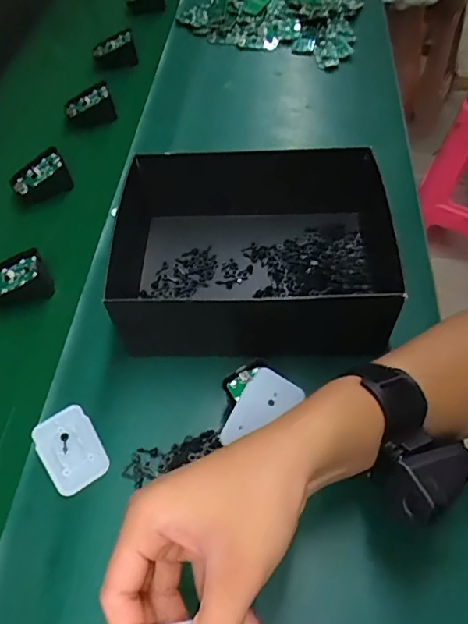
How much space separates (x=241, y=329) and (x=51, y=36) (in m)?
1.368

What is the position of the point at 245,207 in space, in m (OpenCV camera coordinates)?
(0.012, -0.115, 0.531)

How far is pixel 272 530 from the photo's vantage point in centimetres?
23.2

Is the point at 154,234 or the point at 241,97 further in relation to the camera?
the point at 241,97

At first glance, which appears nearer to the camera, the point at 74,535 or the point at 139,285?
the point at 74,535

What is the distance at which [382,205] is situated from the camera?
1.446 feet

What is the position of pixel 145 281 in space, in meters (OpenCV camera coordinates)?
(-0.089, -0.030, 0.485)

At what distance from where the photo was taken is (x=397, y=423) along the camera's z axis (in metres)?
0.294

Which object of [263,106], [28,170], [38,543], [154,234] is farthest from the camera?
[263,106]

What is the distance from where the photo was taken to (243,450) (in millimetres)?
267

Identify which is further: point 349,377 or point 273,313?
point 273,313

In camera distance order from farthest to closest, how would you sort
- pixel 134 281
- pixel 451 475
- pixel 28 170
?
pixel 28 170 > pixel 134 281 > pixel 451 475

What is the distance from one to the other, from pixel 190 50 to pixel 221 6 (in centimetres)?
13.5

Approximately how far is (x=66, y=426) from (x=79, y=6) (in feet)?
5.308

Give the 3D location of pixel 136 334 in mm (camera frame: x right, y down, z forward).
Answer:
(-81, 18, 402)

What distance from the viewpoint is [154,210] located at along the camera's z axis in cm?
53.8

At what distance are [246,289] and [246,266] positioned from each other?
3.1 centimetres

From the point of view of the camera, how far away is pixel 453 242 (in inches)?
55.60

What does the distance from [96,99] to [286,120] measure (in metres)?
0.265

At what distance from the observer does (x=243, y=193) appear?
0.517 meters

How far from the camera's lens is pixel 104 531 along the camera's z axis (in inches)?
13.97

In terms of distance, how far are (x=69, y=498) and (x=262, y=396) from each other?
0.542ft

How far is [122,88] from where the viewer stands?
0.761m
